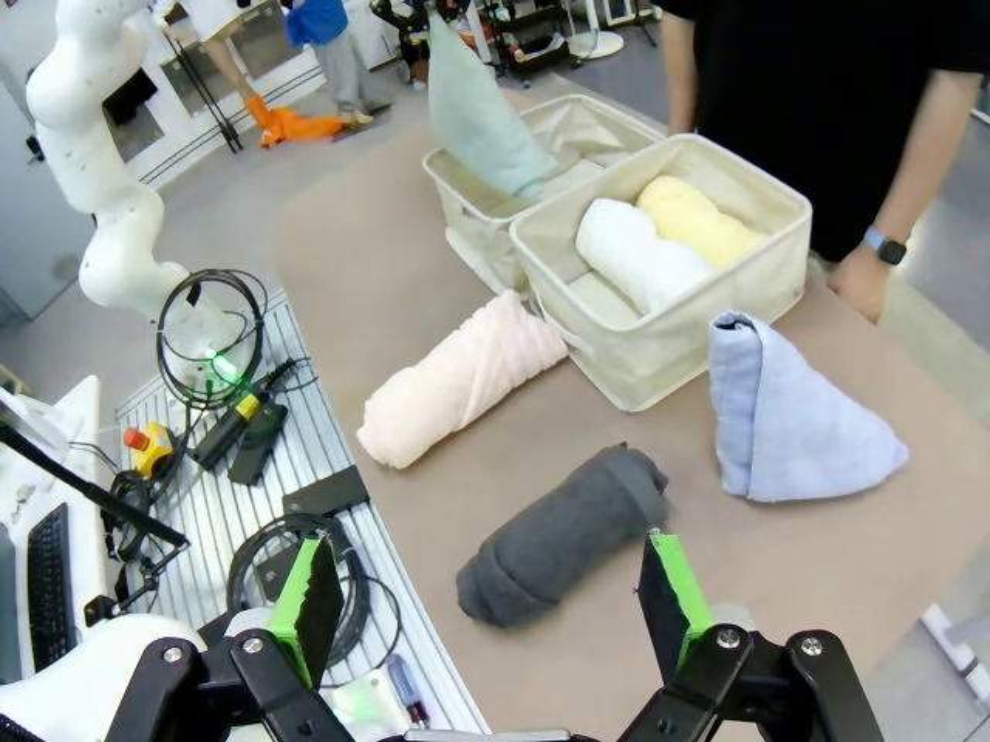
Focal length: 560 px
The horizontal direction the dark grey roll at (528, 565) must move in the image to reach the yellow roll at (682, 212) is right.
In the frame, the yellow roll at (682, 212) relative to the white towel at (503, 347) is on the right.
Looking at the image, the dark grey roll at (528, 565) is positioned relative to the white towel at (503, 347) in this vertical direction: down.
